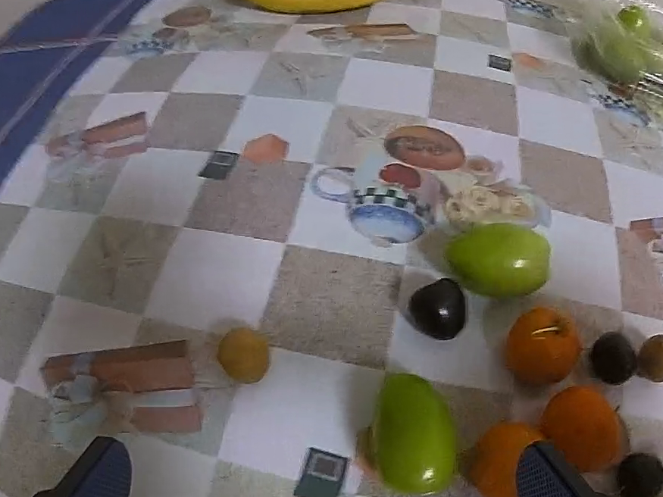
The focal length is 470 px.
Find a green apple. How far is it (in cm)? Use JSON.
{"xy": [494, 261], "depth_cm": 21.0}
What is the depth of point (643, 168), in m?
0.271
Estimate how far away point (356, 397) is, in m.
0.214
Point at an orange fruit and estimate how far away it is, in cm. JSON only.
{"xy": [540, 346], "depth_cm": 19.0}
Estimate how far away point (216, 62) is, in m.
0.342
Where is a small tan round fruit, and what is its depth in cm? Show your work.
Position in the image: (242, 350)
Opposite edges: (243, 327), (243, 382)
Apparent size = 382 − 327 = 55 px
Real size ≈ 2.5 cm
Depth = focal length × real size ÷ apparent size = 470 × 2.5 ÷ 55 = 21.4 cm
